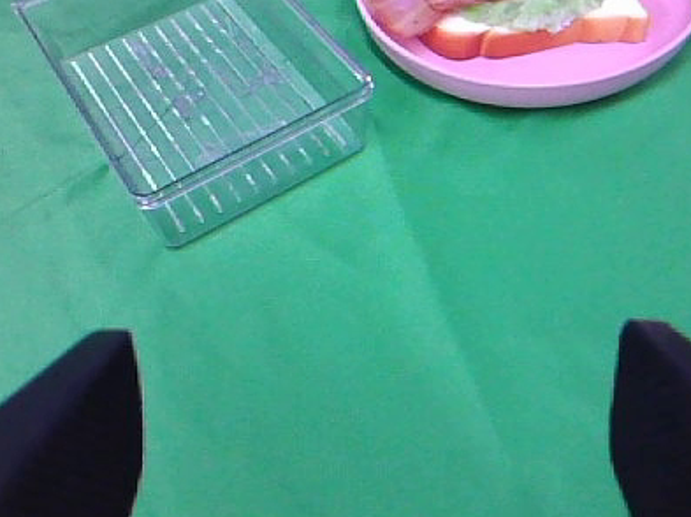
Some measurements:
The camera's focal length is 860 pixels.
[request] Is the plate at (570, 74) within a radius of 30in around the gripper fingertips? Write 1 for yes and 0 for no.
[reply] 1
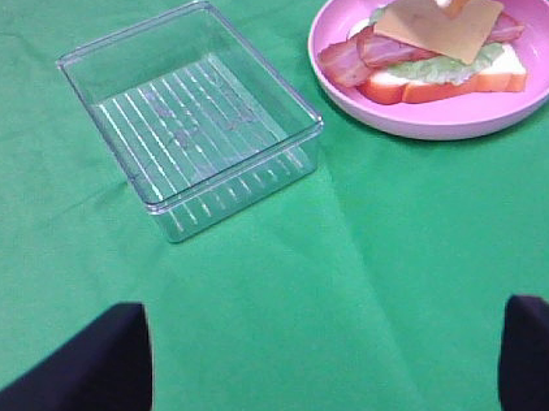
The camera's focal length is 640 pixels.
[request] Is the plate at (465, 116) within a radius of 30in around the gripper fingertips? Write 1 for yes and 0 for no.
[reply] 1
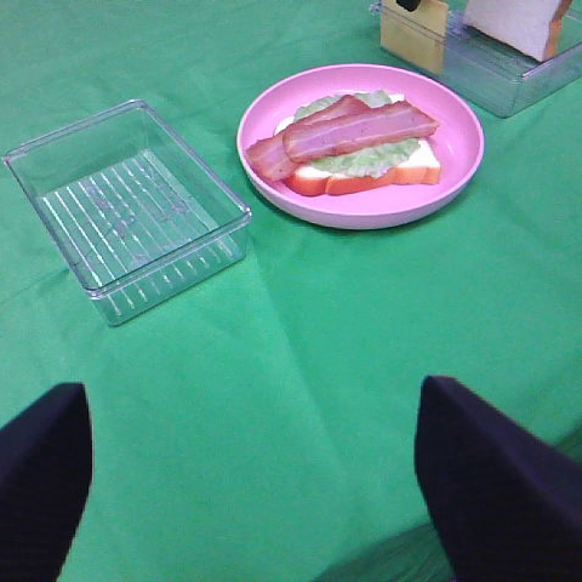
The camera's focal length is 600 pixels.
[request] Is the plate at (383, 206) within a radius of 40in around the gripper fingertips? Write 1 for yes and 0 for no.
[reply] 1
